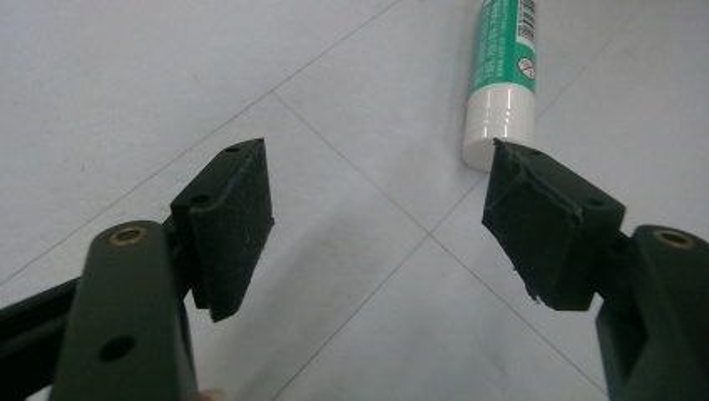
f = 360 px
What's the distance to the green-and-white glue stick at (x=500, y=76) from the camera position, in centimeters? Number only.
13.9

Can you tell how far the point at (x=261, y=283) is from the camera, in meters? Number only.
0.130

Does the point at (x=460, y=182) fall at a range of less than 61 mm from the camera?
no

